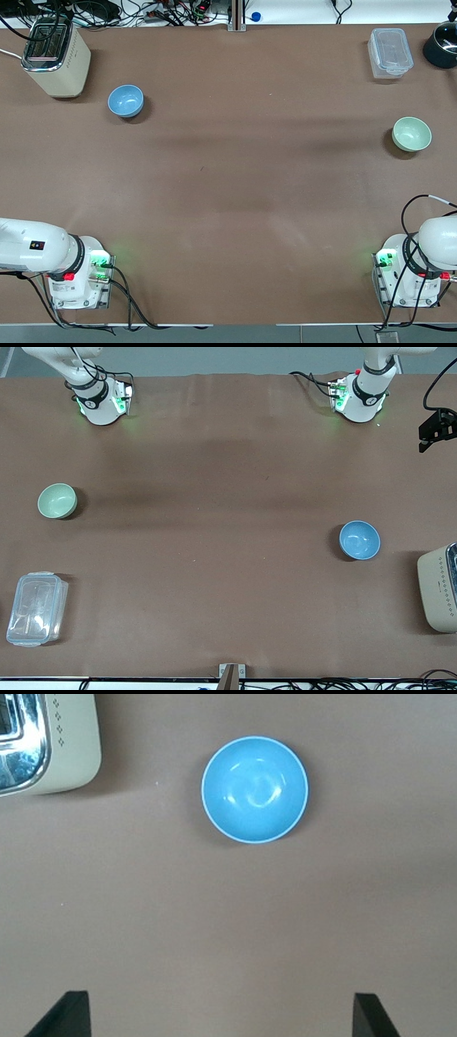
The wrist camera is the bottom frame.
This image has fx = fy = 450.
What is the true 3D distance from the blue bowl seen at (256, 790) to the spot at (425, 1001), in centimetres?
40.3 cm
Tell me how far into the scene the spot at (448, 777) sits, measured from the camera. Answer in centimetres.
59.5 cm
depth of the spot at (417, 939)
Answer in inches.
25.3 in
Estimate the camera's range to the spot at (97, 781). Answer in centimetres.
62.8 cm
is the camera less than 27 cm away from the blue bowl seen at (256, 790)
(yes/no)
no
